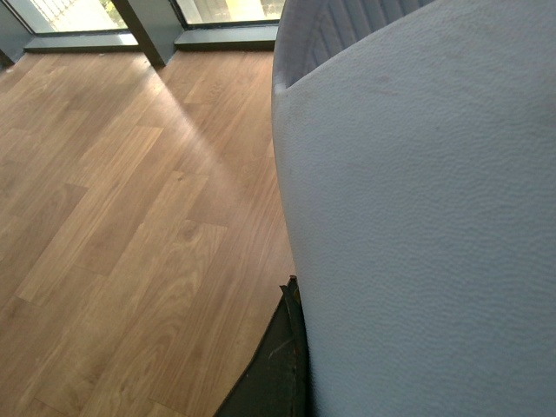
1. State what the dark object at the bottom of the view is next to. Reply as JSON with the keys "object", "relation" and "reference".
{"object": "dark object", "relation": "next to", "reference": "pale blue-grey padded surface"}
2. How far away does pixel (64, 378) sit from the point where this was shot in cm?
66.5 cm from the camera.
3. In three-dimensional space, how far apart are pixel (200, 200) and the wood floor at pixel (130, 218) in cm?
Around 19.0 cm, point to point.
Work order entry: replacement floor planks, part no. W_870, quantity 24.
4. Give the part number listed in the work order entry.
W_870
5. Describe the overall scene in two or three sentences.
A large, smooth, pale blue-grey padded surface, possibly part of a seat, fills the right side of the view, with a dark object beside its lower left edge. Wood-look plank flooring covers the left side. Dark-framed windows along the top let in daylight that reflects off the floor.
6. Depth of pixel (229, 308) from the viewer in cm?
Depth: 64.7 cm.
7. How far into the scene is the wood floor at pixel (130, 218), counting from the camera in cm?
It's 86.8 cm away.
